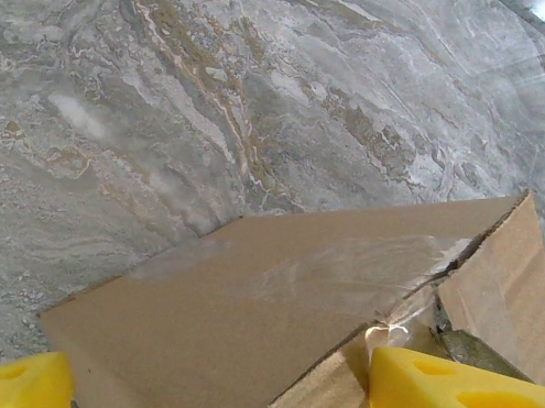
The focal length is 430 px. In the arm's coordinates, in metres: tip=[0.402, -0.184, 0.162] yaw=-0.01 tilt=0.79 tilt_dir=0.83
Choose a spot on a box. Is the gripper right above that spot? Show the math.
Box: at (220, 357)
Going straight down, the gripper lands at: (216, 373)
Gap right in the image ≈ 0.006 m
Gap up in the image ≈ 0.001 m
Image right, in the arm's axes = (cos(yaw), sin(yaw)) = (cos(-0.01), sin(-0.01)) = (1.000, -0.010)
Image up, in the arm's axes = (-sin(yaw), cos(yaw)) = (0.010, 1.000)
Move = gap right × image right + gap up × image up = 0.006 × (1.000, -0.010) + 0.001 × (0.010, 1.000) = (0.006, 0.001) m
Goal = tip + move = (0.402, -0.184) + (0.006, 0.001) = (0.408, -0.183) m
Length of the move = √(0.006² + 0.001²) = 0.006 m
Lined up (within 0.02 m)? 0.006 < 0.02, so yes
